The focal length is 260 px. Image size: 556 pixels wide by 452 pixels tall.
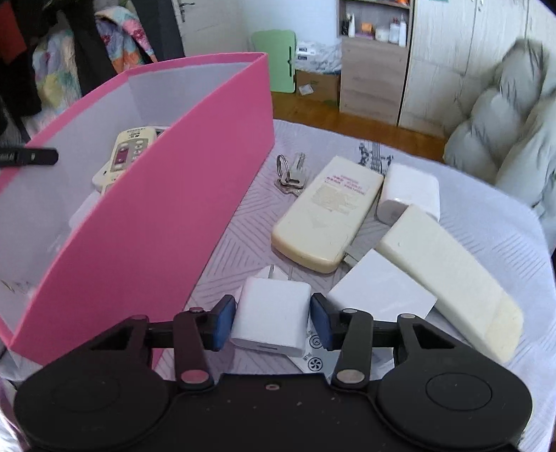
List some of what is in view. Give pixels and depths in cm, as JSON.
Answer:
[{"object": "pale striped cloth", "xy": [488, 222], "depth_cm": 21.0}, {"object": "white plug charger", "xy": [272, 317], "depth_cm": 12.3}, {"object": "white card", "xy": [382, 293], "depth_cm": 14.6}]

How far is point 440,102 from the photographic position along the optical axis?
4.614 ft

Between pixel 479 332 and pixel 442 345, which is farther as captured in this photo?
pixel 479 332

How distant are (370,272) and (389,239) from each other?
30mm

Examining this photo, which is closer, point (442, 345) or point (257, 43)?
point (442, 345)

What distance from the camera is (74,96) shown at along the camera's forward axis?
58.0 cm

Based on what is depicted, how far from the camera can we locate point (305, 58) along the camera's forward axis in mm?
1712

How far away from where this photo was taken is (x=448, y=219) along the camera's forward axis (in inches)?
8.41

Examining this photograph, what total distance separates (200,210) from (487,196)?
302mm

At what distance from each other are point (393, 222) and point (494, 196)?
0.540 ft

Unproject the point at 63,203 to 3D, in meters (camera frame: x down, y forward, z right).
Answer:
(-0.030, 0.231, -0.247)

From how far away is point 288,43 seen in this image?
1.823 metres

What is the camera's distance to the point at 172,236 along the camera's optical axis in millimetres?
145

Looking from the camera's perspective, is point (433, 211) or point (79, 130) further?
point (79, 130)

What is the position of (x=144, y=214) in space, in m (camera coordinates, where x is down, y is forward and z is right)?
(-0.006, 0.118, -0.066)

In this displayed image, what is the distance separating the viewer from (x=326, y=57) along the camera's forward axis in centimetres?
166.9

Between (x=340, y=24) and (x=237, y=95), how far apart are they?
182.6cm

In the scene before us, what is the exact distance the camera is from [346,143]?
295 mm
